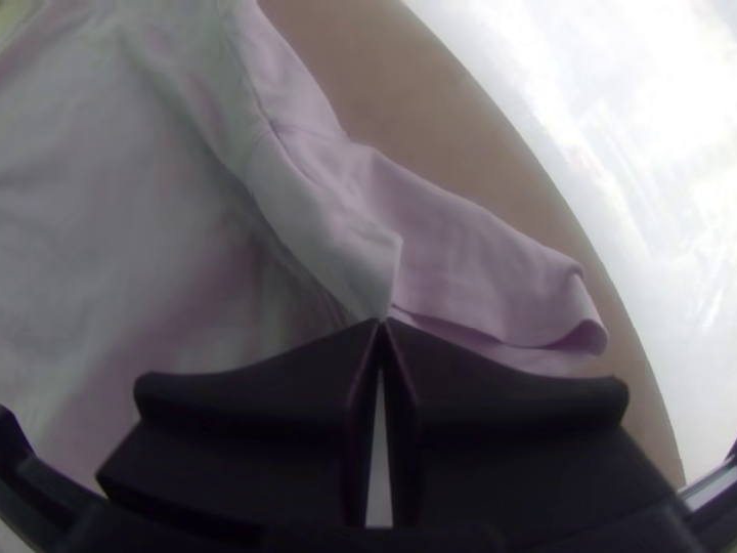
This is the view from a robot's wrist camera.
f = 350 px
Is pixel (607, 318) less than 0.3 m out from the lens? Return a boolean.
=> true
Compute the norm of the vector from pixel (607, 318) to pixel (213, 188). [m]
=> 0.253
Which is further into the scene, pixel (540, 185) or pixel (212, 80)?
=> pixel (540, 185)
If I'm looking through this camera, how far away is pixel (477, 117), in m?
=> 0.198
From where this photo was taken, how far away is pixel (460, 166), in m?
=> 0.192
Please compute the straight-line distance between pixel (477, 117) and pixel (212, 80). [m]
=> 0.165
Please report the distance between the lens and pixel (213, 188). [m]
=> 0.173
